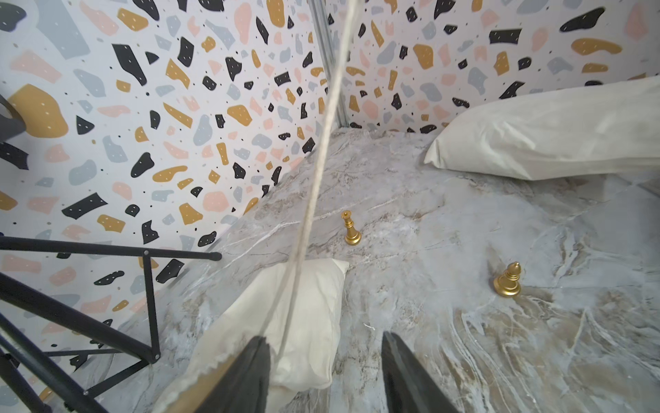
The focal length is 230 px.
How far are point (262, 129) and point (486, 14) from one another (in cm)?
53.5

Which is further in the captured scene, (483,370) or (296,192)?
(296,192)

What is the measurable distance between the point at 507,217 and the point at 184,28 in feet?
2.181

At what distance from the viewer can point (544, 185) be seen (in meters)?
0.407

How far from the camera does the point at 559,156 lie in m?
0.335

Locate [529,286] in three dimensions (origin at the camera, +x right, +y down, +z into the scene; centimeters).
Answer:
(27.4, 9.0, 30.9)

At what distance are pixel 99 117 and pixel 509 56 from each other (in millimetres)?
774

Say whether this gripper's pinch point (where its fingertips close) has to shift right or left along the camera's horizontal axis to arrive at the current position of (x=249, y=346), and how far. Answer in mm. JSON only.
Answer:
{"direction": "left", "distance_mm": 28}

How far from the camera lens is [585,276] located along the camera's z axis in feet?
0.983

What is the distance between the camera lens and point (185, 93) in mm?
462

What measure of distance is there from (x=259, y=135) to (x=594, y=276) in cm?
66.2

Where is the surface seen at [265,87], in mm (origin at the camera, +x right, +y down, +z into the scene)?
(-155, -301, 587)

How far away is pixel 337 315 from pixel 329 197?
30.3 centimetres

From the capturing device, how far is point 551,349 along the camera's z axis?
0.261 meters

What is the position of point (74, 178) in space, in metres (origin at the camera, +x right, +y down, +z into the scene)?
(-0.409, -0.055, 0.376)

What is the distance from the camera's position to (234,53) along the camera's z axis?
0.514 m

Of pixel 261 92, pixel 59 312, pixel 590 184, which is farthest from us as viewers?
pixel 261 92

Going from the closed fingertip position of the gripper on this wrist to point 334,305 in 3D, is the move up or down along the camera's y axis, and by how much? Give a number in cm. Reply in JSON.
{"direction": "down", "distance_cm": 5.2}

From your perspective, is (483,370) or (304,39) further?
(304,39)

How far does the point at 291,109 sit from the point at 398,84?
305 millimetres

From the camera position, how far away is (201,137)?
50.4 cm

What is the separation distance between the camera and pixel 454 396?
0.257 meters

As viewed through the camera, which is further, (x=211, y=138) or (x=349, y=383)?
(x=211, y=138)

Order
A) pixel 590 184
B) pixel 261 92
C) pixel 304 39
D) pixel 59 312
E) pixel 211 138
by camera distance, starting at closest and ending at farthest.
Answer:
pixel 59 312 → pixel 590 184 → pixel 211 138 → pixel 261 92 → pixel 304 39

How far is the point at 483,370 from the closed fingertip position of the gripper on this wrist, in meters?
0.274

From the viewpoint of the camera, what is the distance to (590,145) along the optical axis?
0.309 meters

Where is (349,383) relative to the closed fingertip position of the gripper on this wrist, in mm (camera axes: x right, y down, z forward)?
(29, 148, 195)
